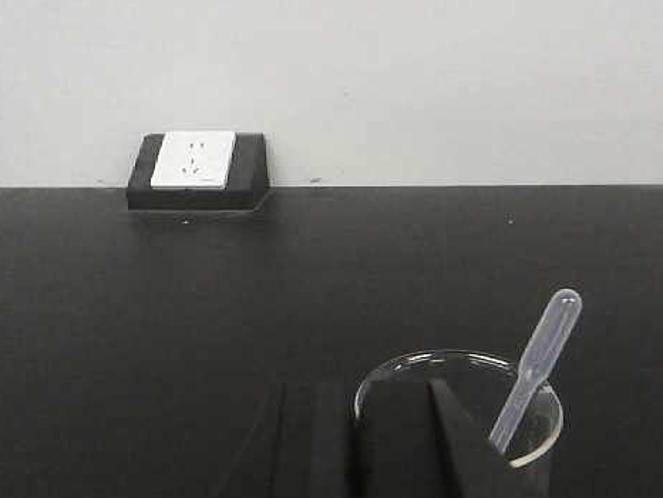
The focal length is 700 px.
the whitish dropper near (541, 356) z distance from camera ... 0.26 m.
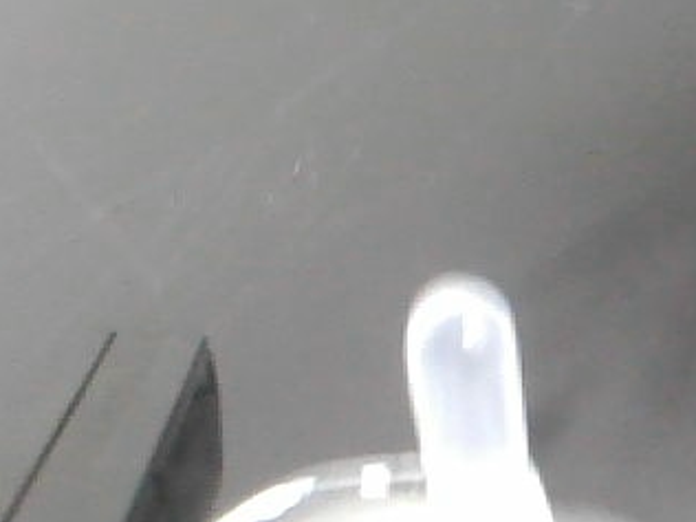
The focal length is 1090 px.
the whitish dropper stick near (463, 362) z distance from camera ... 0.23 m.
